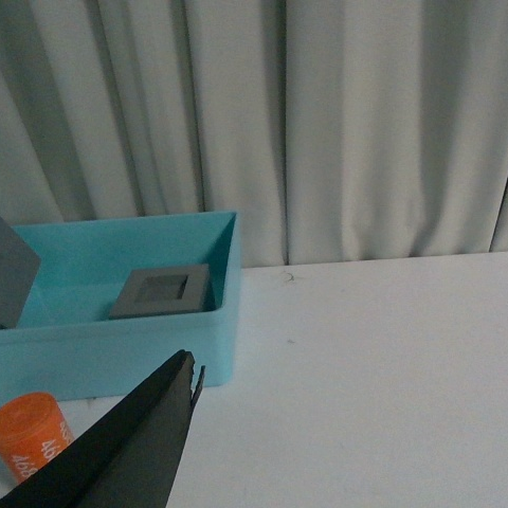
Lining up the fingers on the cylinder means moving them 21.4 centimetres to the left and 18.9 centimetres down.
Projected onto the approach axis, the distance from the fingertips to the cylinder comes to 12.0 centimetres.
